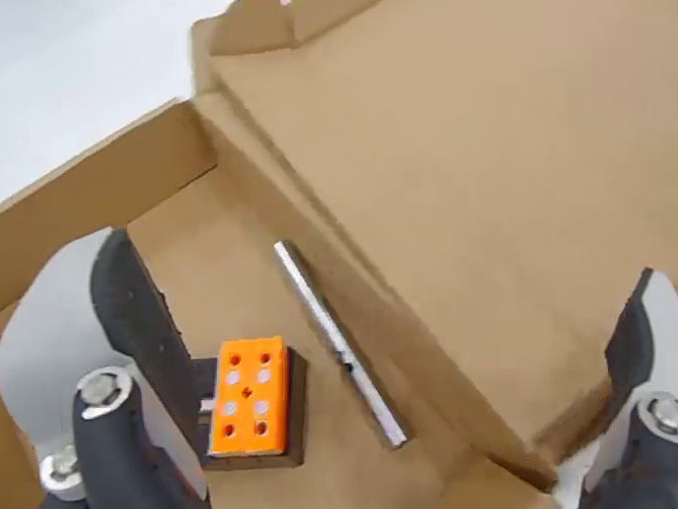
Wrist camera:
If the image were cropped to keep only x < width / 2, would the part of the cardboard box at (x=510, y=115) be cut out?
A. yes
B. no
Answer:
A. yes
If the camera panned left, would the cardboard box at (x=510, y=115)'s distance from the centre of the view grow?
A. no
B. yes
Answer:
B. yes
